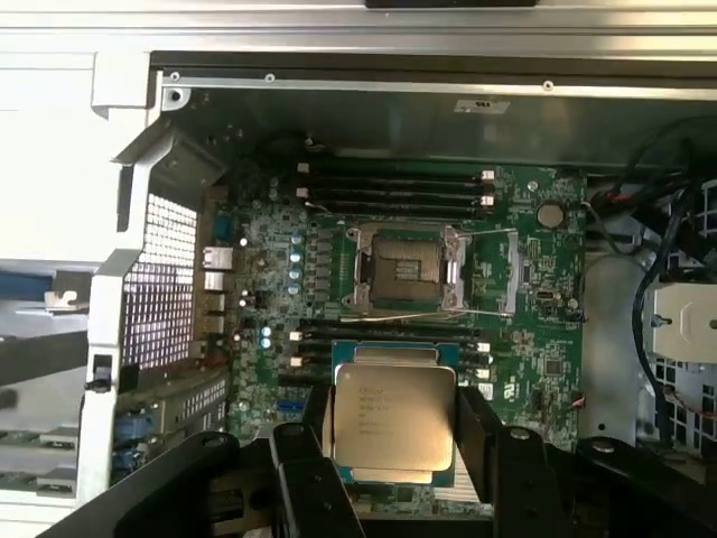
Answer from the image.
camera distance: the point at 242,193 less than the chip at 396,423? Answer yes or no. no
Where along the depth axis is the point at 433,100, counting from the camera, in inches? around 9.3 inches
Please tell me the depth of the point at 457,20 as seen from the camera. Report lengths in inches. around 15.7 inches
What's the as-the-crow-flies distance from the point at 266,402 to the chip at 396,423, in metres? around 0.255 metres
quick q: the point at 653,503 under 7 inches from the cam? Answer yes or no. yes
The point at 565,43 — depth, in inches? around 15.4 inches
